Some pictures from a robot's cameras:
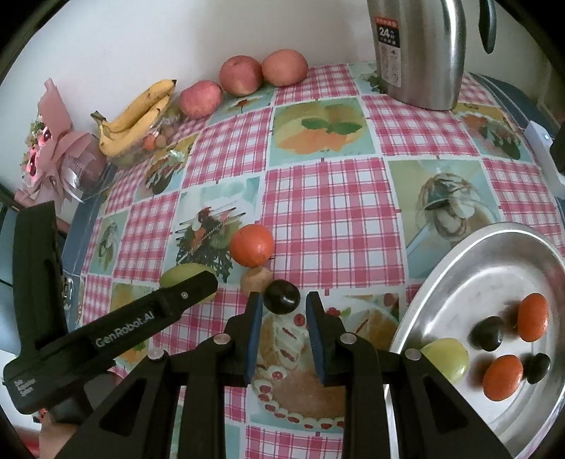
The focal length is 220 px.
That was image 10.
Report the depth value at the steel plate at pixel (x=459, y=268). 11.2 centimeters
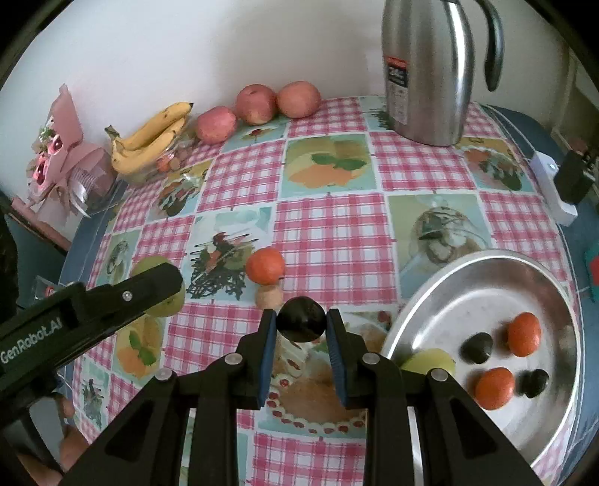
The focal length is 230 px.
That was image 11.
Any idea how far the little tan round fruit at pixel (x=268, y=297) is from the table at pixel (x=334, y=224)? 10.0 centimeters
